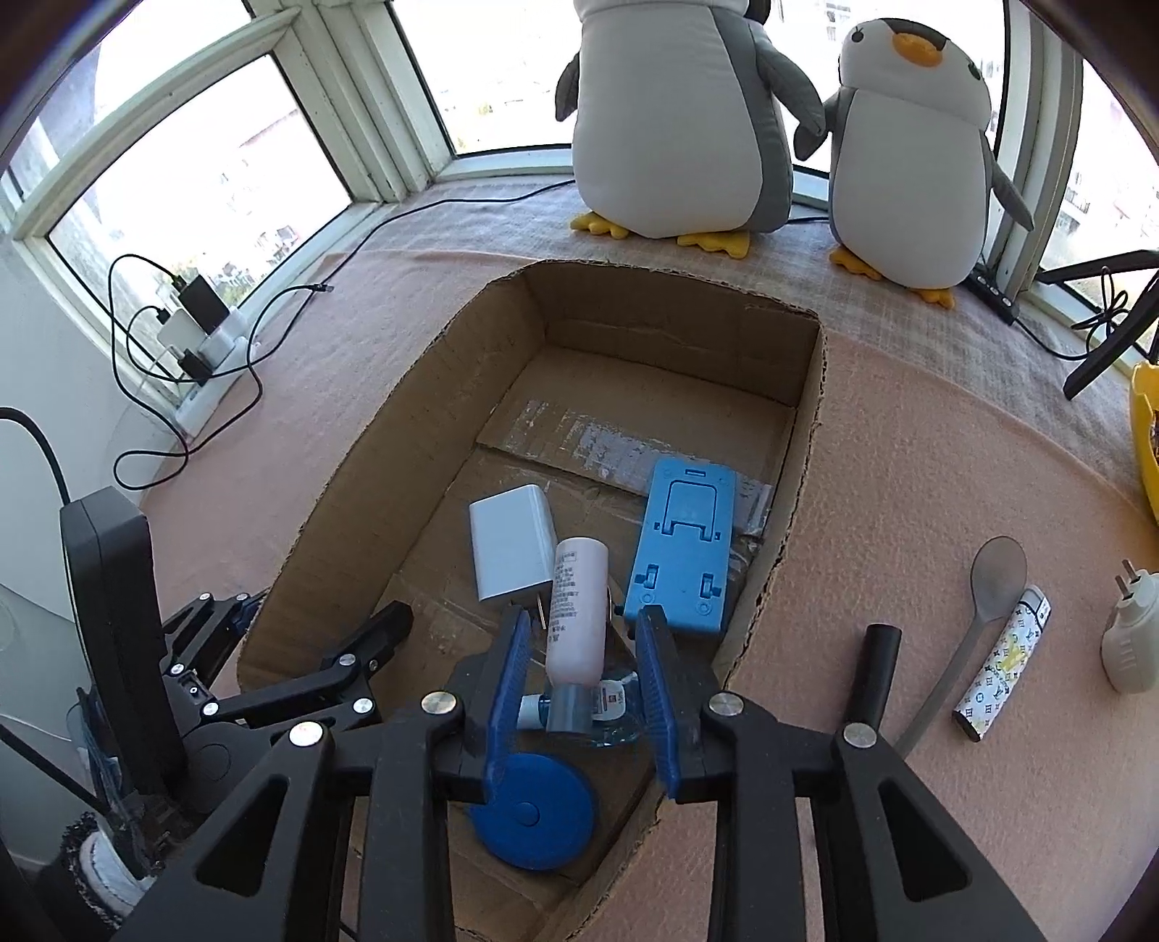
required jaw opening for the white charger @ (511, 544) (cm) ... 4
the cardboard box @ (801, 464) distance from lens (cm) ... 13
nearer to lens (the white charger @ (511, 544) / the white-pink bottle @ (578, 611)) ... white-pink bottle
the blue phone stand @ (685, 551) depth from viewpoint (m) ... 0.17
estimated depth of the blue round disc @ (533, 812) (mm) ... 135
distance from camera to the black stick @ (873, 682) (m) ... 0.14
